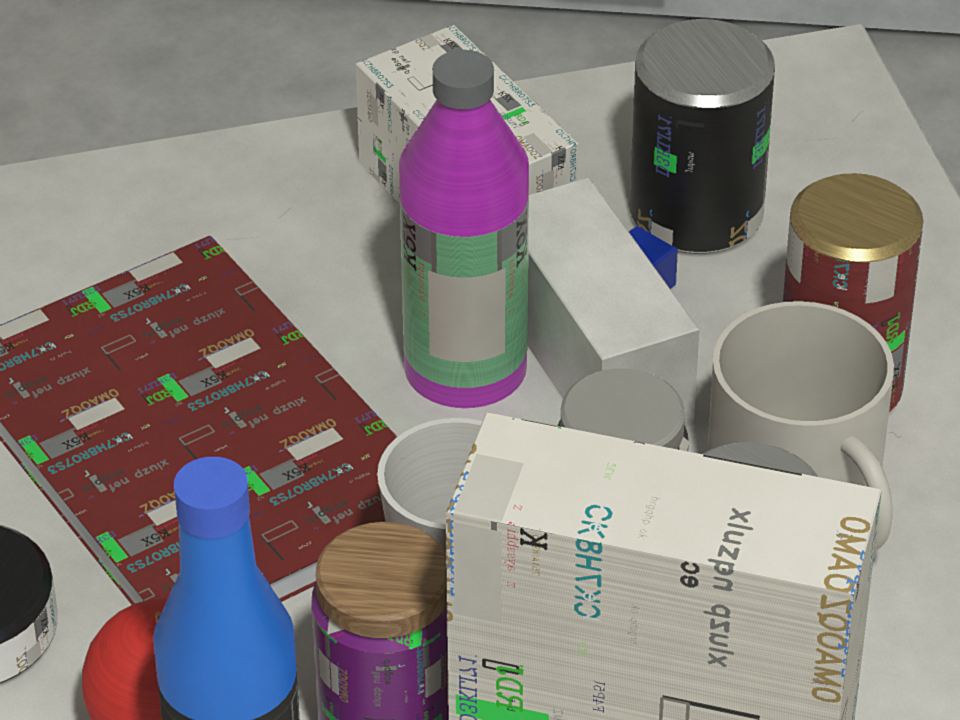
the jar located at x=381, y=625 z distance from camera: 4.7 ft
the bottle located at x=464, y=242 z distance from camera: 5.3 ft
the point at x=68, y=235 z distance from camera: 5.8 ft
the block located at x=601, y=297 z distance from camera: 5.4 ft
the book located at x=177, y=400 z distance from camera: 5.4 ft
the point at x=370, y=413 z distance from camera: 5.4 ft
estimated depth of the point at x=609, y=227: 5.5 ft
